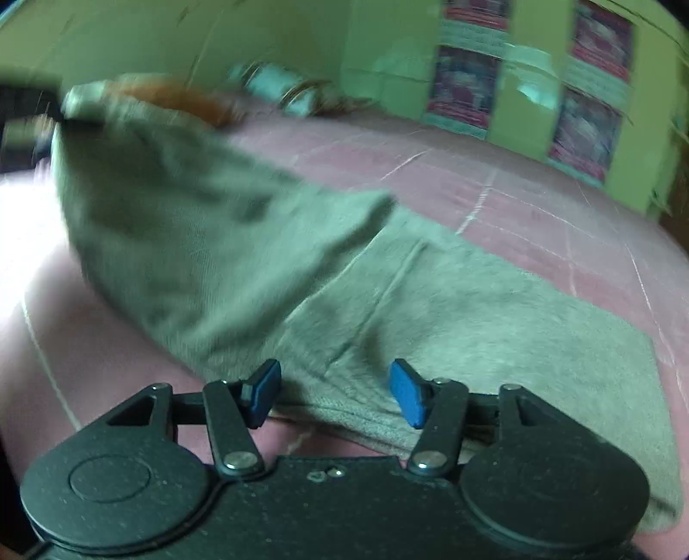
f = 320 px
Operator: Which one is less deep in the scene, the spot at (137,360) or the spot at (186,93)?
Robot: the spot at (137,360)
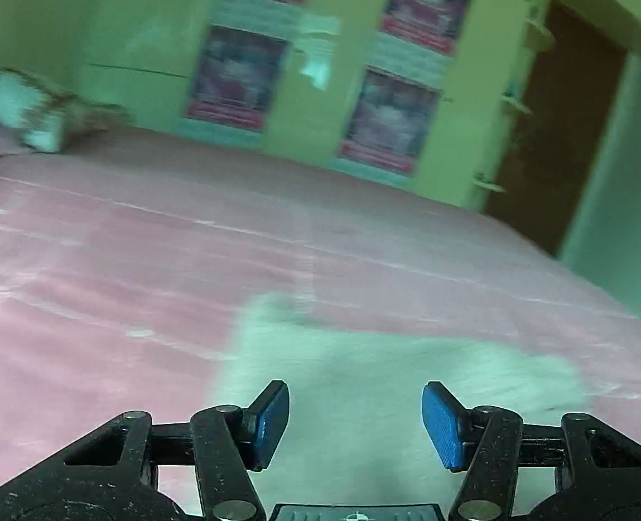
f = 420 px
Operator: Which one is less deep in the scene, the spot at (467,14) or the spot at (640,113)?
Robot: the spot at (467,14)
